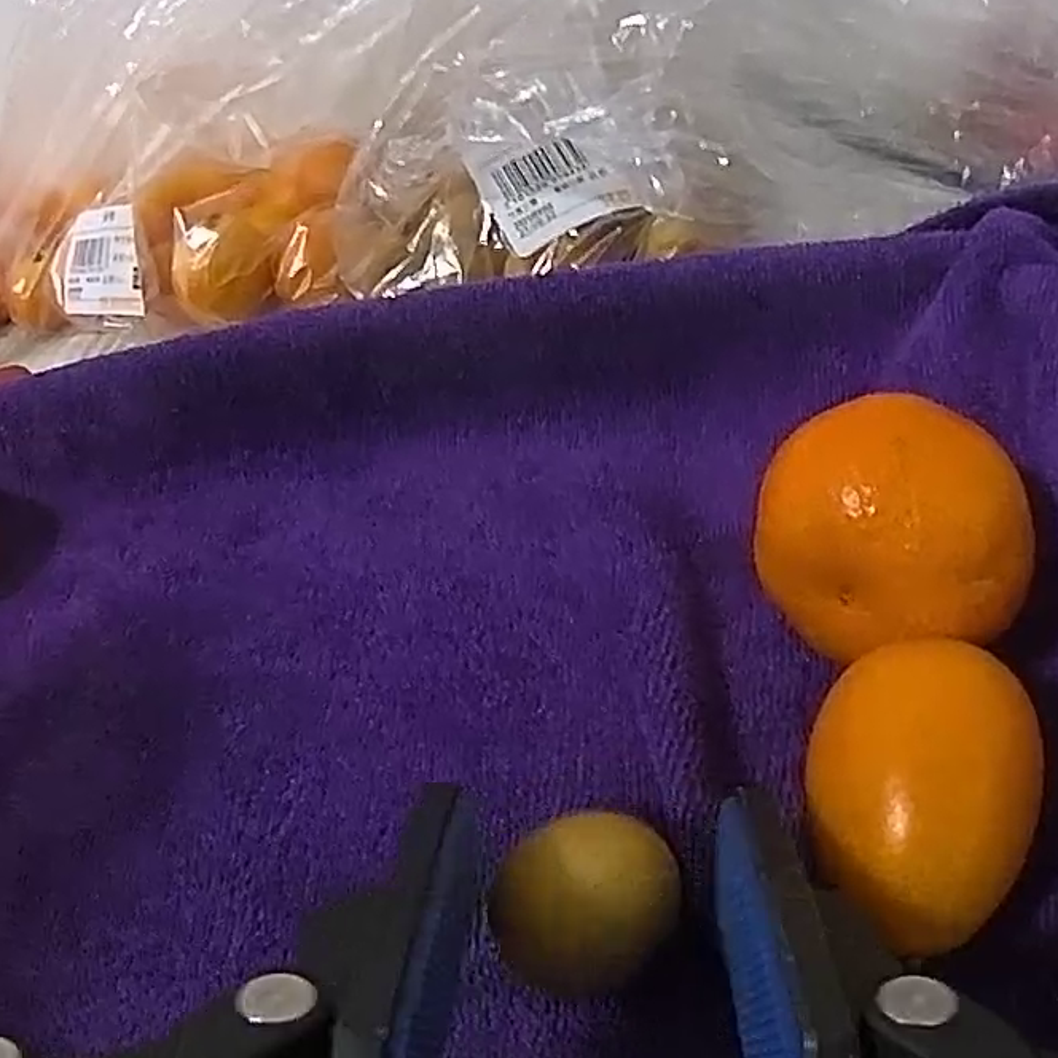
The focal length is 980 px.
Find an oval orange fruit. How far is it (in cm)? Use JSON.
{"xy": [926, 792], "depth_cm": 10.9}
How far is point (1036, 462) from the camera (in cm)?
14.6
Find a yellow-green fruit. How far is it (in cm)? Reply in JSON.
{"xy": [583, 899], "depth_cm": 11.2}
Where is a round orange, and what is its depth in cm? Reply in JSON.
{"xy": [893, 523], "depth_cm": 12.8}
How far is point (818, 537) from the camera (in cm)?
13.5
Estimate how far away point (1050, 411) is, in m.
0.15
